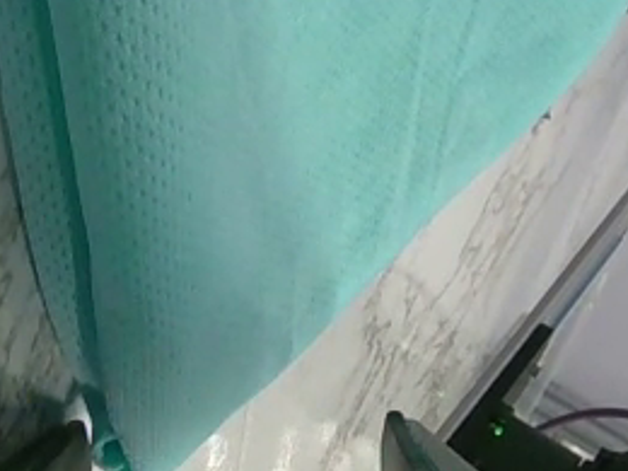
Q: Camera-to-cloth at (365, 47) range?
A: Depth: 5.1 in.
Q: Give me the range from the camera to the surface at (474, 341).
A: The depth is 17.8 in.
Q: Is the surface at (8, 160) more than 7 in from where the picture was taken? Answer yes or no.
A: no
